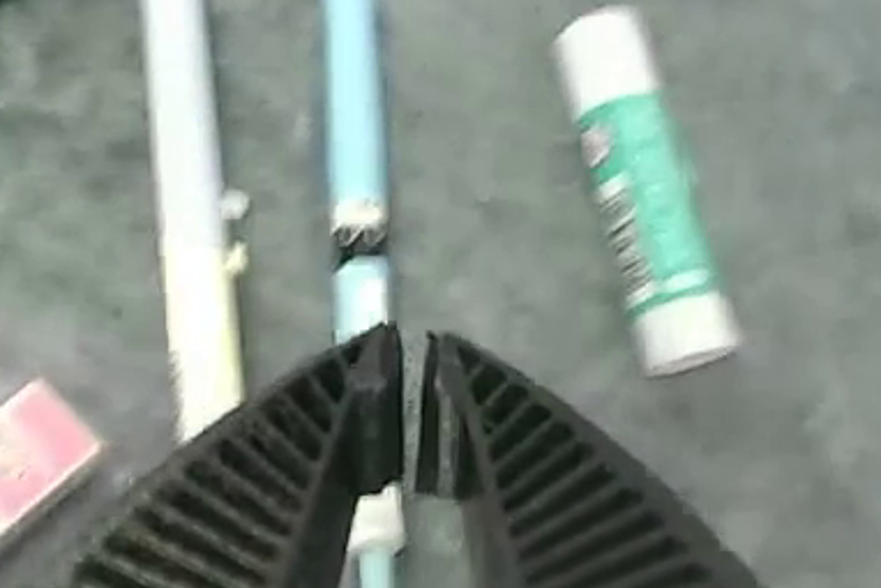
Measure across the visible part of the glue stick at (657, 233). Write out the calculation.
Physical size ≈ 8.5 cm
Edge pixels: (594, 12), (696, 367)
Size in pixels = √((696 - 594)² + (367 - 12)²) = 369 px
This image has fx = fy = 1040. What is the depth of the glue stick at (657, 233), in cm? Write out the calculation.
Depth = focal length × physical size / size in pixels = 1040 × 8.5 / 369 = 24.0 cm
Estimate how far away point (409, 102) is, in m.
0.234
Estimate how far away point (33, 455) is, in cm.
16.5
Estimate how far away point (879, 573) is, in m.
0.225
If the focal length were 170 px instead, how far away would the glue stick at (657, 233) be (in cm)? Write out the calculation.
Depth = focal length × physical size / size in pixels = 170 × 8.5 / 369 = 3.9 cm
